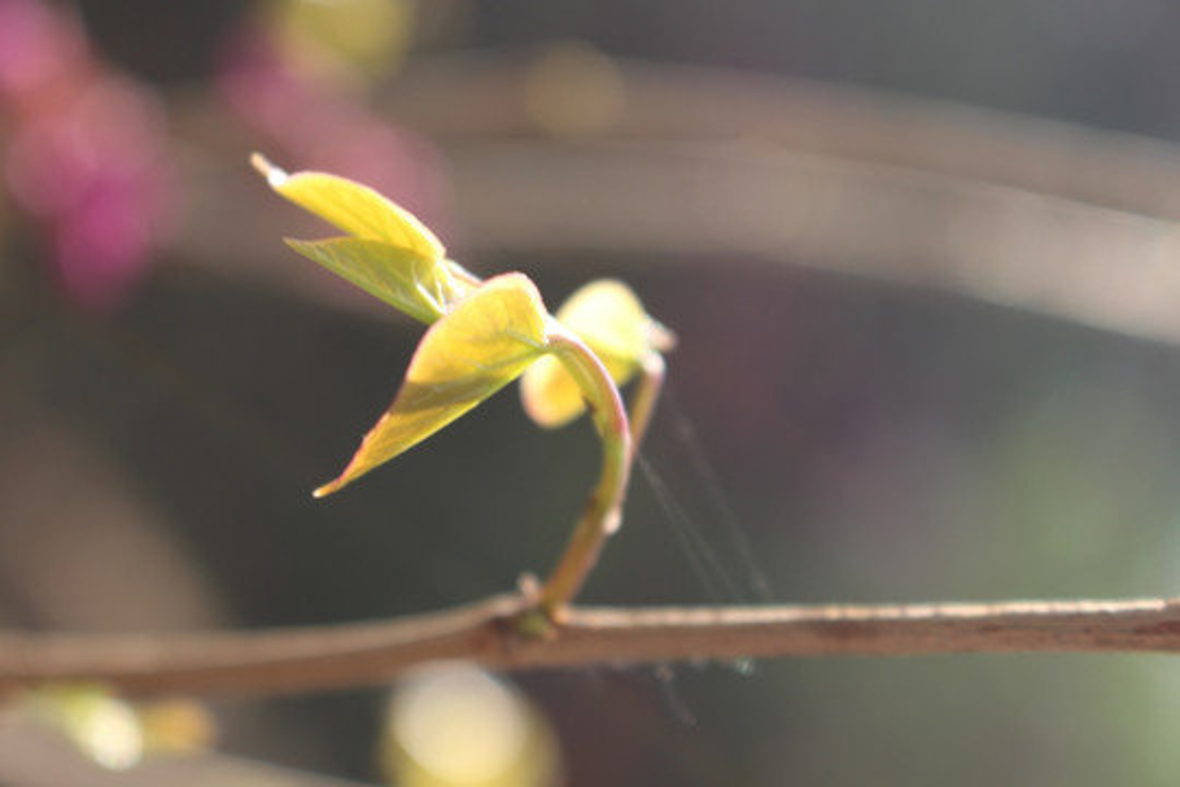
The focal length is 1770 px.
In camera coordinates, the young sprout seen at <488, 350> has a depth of 136 mm.
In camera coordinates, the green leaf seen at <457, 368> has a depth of 135 mm.
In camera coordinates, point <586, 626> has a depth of 168 mm.
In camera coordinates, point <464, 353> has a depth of 134 mm.
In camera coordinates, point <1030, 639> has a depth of 144 mm.
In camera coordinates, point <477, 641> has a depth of 175 mm.
